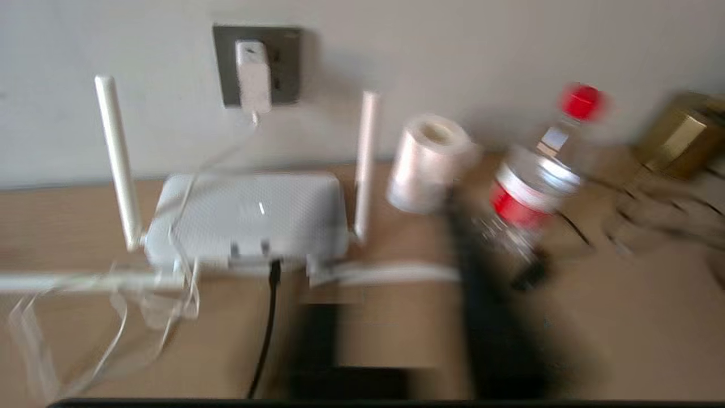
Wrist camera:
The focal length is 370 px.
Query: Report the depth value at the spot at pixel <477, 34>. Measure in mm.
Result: 421 millimetres.
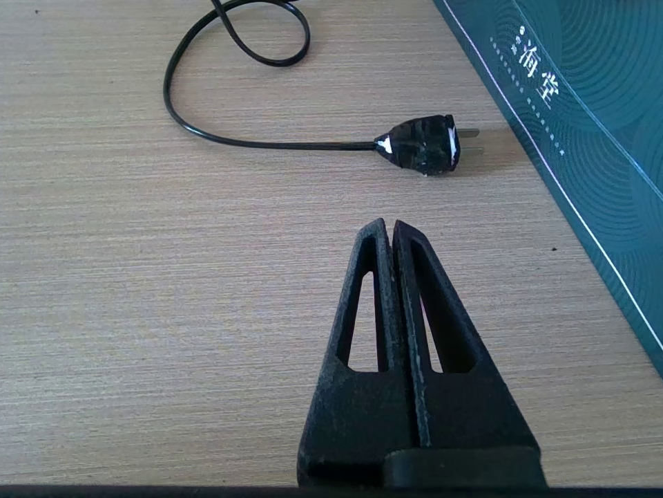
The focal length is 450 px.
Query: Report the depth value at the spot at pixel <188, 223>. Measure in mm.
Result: 230 millimetres.
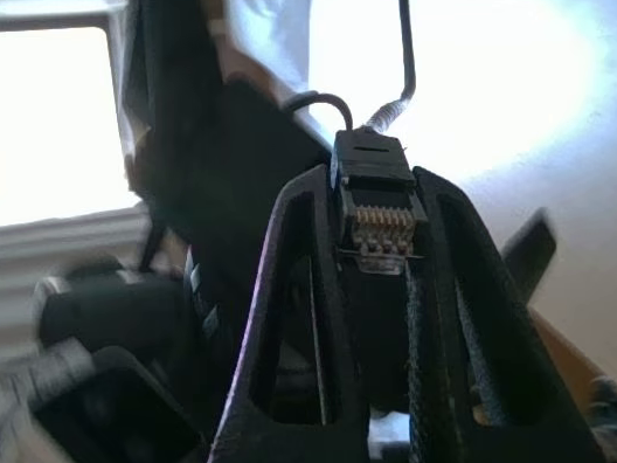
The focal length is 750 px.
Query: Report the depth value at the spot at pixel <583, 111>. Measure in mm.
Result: 520 millimetres.
